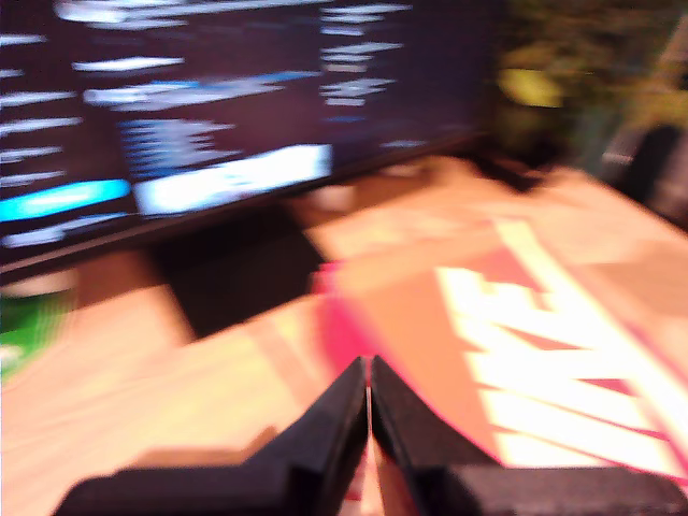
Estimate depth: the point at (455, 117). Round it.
Depth: 0.45 metres.

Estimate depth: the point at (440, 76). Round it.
Depth: 0.41 metres.

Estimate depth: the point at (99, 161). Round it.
Depth: 0.33 metres.

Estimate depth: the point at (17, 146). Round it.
Depth: 0.30 metres.

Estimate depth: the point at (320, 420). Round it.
Depth: 0.09 metres.

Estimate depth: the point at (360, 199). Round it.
Depth: 0.65 metres.

